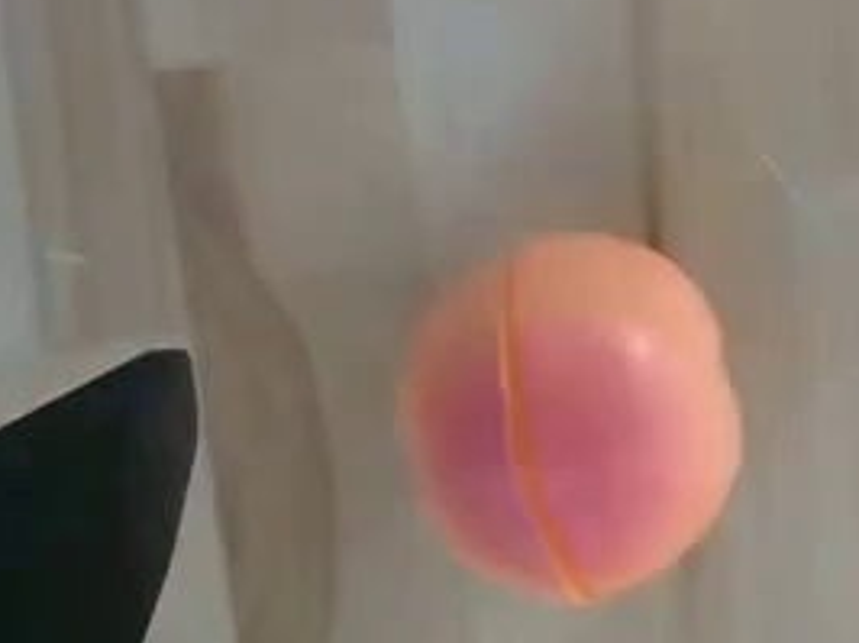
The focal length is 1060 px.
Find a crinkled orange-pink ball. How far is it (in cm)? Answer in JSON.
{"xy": [566, 408], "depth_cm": 14.0}
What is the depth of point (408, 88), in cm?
18.3
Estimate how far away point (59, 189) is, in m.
0.189
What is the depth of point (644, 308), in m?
0.147
